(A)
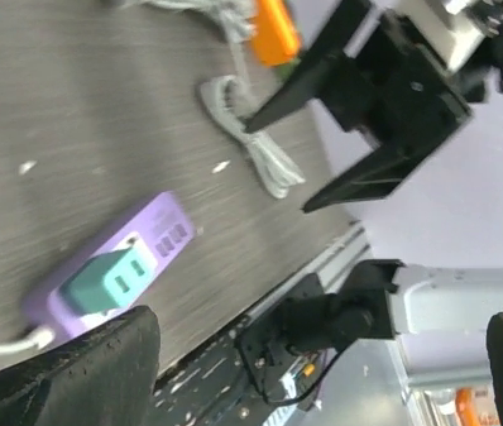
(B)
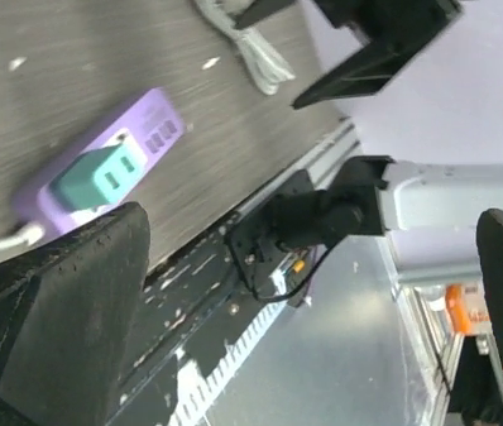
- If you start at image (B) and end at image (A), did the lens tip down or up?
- up
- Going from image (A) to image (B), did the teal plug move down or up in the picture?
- up
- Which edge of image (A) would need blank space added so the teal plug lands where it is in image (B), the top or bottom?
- bottom
